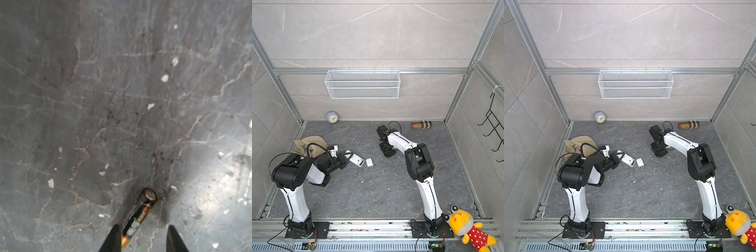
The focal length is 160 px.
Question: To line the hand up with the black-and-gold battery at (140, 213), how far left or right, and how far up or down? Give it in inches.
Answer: left by 0.0 inches, up by 0.5 inches

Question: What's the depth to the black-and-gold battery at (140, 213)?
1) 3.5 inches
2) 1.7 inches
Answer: 1

